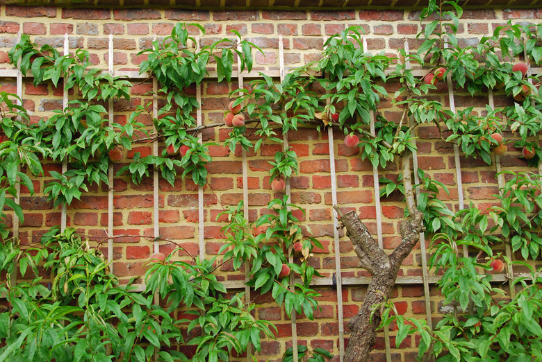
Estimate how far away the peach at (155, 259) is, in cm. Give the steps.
Endpoints: (148, 258), (165, 256)
Real size ≈ 7.2 cm
Size in the image = √((165 − 148)² + (258 − 256)²) = 17 px
Focal length ≈ 650 px
Distance = focal length × real size ÷ size in the image = 650 × 7.2 ÷ 17 = 275.3 cm
